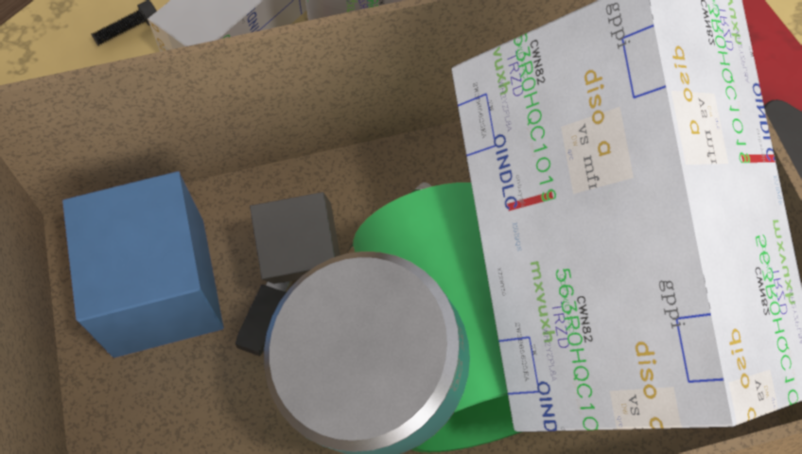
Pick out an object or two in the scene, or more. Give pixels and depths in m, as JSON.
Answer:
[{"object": "can", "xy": [366, 355], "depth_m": 0.387}, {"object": "bolt", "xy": [125, 23], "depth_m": 0.620}]

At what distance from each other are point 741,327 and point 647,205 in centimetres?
5.4

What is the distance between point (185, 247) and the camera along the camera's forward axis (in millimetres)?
483

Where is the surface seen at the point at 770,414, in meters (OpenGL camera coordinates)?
(0.198, -0.101, -0.502)

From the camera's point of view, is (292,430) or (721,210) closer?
(721,210)

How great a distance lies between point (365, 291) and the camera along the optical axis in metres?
0.396

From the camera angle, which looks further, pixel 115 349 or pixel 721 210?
pixel 115 349

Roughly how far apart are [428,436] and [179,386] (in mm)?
175

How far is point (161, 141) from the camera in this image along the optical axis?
0.527 meters

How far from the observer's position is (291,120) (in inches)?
21.36

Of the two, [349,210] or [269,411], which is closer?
[269,411]

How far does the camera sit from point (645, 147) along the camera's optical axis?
0.337 metres

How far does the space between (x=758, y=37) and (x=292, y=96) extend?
1.047ft

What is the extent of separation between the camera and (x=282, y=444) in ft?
1.627

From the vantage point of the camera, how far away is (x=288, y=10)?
2.032ft

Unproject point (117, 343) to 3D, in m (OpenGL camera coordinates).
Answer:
(-0.152, -0.063, -0.503)

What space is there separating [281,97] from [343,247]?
9.4 cm

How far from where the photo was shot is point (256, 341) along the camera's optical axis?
513 mm
